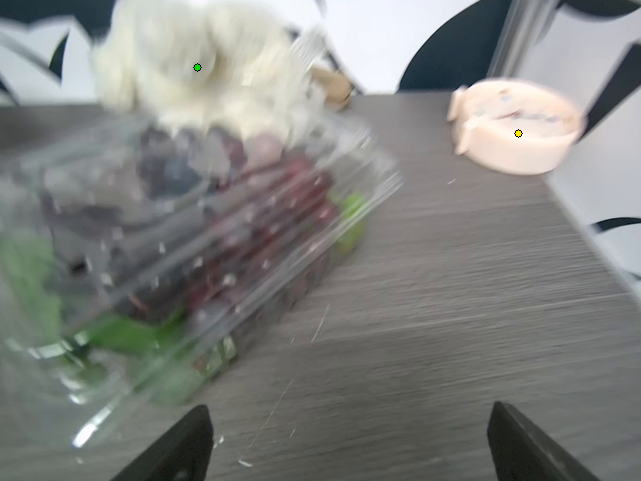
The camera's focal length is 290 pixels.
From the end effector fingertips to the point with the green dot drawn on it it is 23.7 cm.
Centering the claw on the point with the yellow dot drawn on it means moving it 15.8 cm right and 5.8 cm up.
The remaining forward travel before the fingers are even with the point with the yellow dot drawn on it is 24.7 cm.
